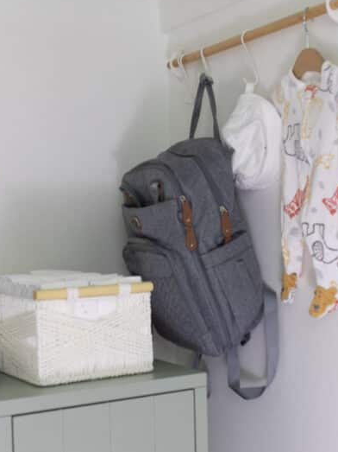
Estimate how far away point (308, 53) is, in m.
1.732
